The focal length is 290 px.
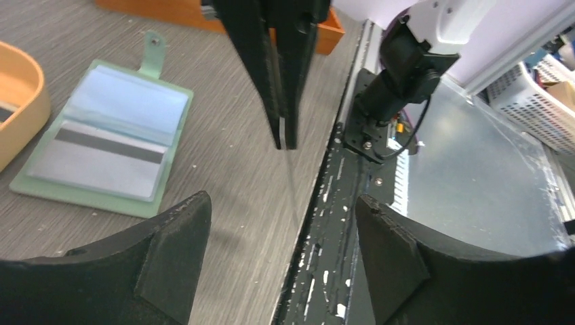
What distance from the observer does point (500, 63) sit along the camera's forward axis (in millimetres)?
628

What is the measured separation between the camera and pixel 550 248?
1.639 ft

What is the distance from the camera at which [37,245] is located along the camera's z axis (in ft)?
0.69

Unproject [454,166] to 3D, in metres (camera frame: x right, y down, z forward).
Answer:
(0.289, 0.003, 0.503)

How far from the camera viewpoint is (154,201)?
255 mm

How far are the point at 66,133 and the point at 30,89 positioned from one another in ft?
0.17

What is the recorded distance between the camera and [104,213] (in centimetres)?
23.9

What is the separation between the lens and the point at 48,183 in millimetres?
229

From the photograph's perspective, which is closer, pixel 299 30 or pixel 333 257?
pixel 299 30

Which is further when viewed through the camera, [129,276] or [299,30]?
[299,30]

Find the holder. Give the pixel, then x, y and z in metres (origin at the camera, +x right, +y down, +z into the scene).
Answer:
[81,198], at (-0.166, 0.027, 0.234)

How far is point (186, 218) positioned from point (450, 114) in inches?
24.61

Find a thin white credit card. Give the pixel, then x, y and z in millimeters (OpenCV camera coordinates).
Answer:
[283, 132], at (-2, -19, 172)

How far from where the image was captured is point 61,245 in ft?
0.71

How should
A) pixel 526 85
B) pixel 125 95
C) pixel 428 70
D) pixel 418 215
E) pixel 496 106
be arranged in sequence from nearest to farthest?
pixel 125 95
pixel 428 70
pixel 418 215
pixel 526 85
pixel 496 106

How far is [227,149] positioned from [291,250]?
127mm

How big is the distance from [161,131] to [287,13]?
20.9cm

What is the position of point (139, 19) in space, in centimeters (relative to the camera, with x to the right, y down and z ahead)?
(-18.4, -18.1, 36.2)

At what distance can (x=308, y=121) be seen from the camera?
402 mm

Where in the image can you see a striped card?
(95,169)
